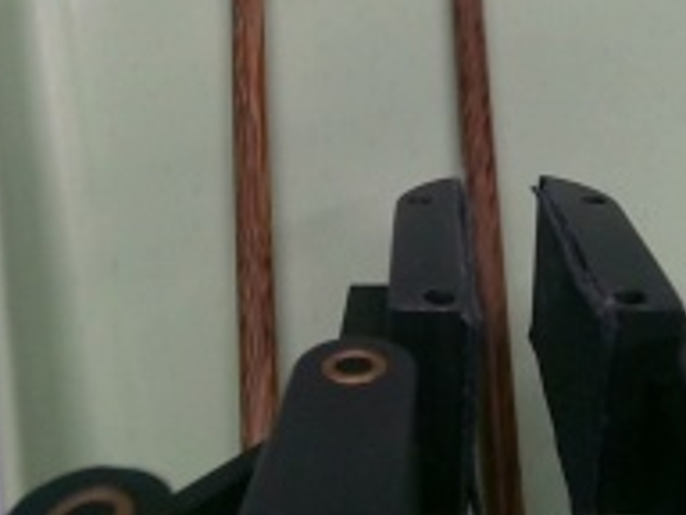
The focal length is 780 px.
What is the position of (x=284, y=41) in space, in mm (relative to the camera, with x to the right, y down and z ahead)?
(-12, -44, 156)

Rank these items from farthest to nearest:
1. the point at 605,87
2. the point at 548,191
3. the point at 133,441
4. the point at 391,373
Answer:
the point at 605,87 > the point at 133,441 > the point at 548,191 > the point at 391,373

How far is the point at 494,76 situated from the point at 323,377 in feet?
0.312

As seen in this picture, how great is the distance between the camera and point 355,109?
147 mm

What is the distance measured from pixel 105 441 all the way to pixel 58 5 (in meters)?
0.094

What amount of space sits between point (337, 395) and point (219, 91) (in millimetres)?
97

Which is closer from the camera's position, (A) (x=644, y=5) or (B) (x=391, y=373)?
(B) (x=391, y=373)

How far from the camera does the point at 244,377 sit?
0.125 metres

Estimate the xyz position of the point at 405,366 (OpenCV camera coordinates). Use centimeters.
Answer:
(0.6, 1.0, 7.1)

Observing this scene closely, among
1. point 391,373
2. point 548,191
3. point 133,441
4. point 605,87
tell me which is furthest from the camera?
point 605,87

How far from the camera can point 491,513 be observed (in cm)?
9.7

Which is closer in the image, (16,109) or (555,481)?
(555,481)

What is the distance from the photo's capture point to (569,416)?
0.082m

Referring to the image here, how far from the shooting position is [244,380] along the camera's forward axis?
124 mm

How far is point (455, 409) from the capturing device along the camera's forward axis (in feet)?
0.252

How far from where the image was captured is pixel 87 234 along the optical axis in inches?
5.46

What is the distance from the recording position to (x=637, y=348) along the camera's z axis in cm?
7.2

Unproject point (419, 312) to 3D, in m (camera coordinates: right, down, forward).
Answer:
(0.008, 0.005, 0.076)

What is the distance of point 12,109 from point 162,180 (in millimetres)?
31

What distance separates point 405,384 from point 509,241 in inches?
2.21

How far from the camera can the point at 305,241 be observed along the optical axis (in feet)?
0.442

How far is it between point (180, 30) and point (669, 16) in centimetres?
10.1

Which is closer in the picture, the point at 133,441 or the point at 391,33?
the point at 133,441
